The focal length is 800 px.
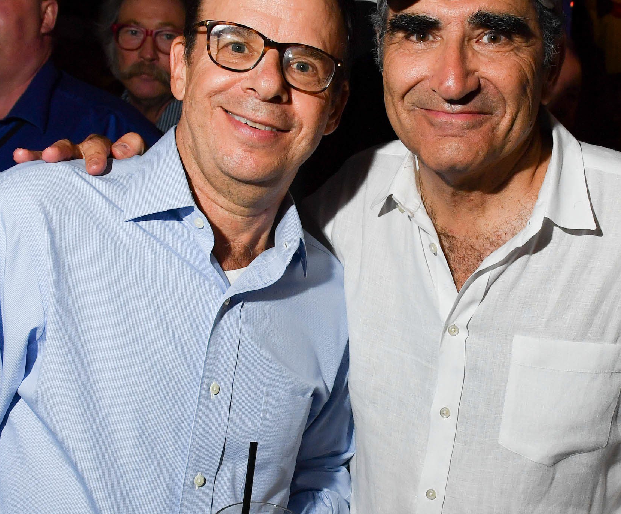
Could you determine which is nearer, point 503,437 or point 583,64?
point 503,437

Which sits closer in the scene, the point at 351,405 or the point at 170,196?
the point at 170,196

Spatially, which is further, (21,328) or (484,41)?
(484,41)

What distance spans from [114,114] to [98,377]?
1.27 meters

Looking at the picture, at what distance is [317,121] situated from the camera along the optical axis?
1461mm

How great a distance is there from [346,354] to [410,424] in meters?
0.19

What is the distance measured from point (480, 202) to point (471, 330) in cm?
27

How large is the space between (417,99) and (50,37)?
155 centimetres

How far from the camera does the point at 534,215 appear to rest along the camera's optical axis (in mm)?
1446

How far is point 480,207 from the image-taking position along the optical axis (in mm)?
1560

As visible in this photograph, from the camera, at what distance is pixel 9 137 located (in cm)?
231

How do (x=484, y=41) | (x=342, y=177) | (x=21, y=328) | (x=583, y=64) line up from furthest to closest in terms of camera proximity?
(x=583, y=64) > (x=342, y=177) > (x=484, y=41) > (x=21, y=328)

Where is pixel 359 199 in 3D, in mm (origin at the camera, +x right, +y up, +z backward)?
(107, 123, -1730)

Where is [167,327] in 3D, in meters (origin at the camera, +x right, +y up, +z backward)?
(-0.23, -0.12, -1.31)

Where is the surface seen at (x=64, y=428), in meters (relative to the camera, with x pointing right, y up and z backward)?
(-0.39, -0.27, -1.26)

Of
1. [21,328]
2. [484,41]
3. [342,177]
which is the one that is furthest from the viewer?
[342,177]

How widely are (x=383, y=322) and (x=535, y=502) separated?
1.43ft

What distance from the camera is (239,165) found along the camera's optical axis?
4.51 ft

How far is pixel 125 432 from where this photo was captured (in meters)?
1.27

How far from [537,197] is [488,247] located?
0.13 meters

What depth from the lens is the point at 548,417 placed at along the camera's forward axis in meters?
1.42

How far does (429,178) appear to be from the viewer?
5.20 ft

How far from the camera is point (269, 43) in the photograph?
142cm
